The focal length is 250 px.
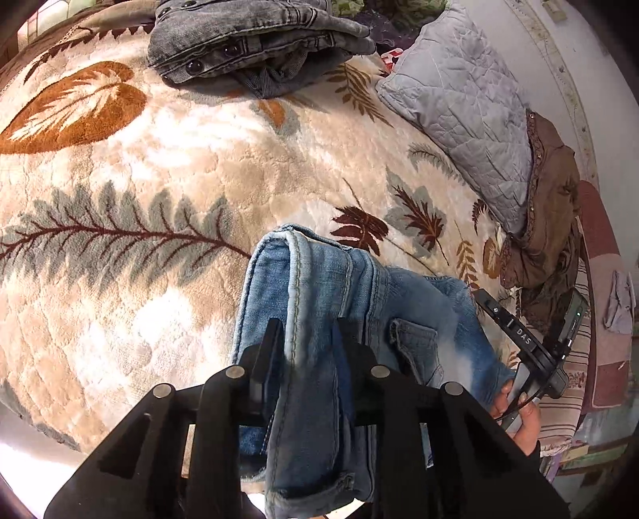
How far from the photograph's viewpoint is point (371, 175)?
0.264 metres

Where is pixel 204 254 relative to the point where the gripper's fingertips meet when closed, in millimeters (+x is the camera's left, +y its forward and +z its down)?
(62, 11, -38)

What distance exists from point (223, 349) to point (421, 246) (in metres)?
0.255

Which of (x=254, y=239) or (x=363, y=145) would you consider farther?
(x=363, y=145)

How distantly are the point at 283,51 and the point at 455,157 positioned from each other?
1.385 ft

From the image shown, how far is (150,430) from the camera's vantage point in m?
0.046

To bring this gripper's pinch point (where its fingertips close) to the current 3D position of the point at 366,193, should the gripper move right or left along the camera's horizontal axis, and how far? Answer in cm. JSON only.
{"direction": "right", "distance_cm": 6.3}

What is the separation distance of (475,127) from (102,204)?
0.557m

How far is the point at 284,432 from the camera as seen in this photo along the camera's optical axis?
9.4 cm

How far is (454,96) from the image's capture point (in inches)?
12.40

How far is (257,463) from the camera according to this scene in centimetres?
11.4

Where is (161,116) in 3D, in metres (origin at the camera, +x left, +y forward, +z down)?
(0.115, 0.145, -0.114)

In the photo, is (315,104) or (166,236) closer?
(166,236)

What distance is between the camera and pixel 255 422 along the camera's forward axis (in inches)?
2.51

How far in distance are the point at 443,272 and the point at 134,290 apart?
0.344 m

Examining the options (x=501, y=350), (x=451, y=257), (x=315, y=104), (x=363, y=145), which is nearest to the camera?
(x=315, y=104)

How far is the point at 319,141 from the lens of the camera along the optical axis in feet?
0.761

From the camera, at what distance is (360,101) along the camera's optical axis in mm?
304

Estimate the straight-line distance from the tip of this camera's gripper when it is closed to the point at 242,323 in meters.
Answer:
0.041

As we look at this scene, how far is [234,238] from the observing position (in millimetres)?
153

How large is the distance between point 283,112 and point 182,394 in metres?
0.242

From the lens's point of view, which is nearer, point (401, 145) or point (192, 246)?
point (192, 246)

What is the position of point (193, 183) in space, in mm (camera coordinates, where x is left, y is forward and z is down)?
(75, 144, -51)

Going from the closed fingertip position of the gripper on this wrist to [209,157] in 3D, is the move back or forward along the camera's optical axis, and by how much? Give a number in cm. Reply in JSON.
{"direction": "forward", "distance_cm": 2.0}

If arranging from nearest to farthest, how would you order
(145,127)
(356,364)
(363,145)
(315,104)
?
(356,364) → (145,127) → (315,104) → (363,145)

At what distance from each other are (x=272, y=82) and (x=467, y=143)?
1.294 ft

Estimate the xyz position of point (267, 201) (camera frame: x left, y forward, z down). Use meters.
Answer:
(0.029, 0.174, -0.044)
